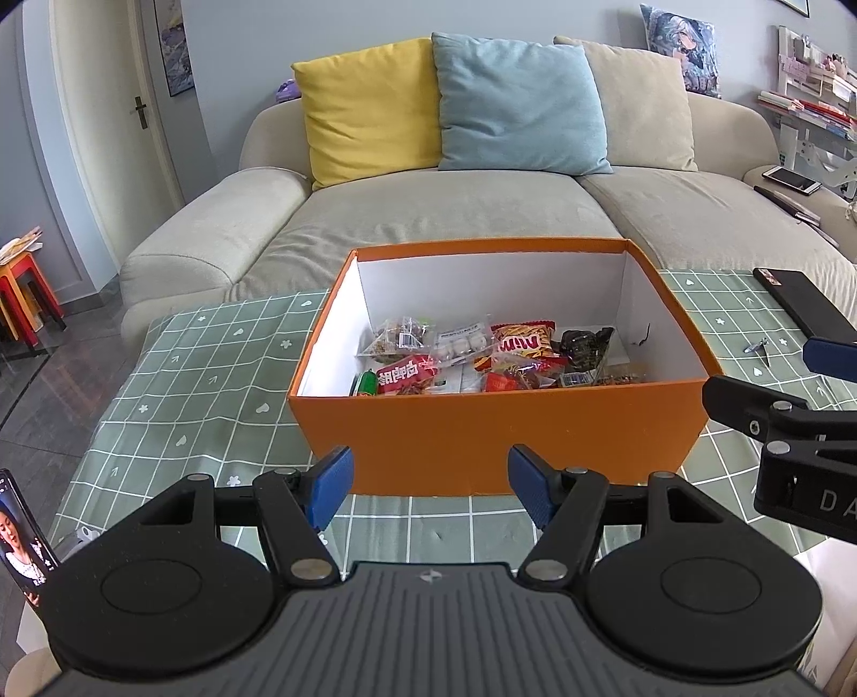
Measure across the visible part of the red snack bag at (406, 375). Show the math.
Physical size ≈ 6.0 cm
Endpoints: (377, 389), (433, 364)
Size in pixels = √((433 - 377)² + (389 - 364)²) = 61 px
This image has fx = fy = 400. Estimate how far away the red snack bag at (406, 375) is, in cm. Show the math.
Depth = focal length × physical size / size in pixels = 400 × 6.0 / 61 = 39.3 cm
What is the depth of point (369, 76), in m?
0.847
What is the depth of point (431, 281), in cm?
41.0
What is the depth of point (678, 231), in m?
0.614
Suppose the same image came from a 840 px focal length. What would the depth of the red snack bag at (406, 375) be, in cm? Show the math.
Depth = focal length × physical size / size in pixels = 840 × 6.0 / 61 = 82.6 cm
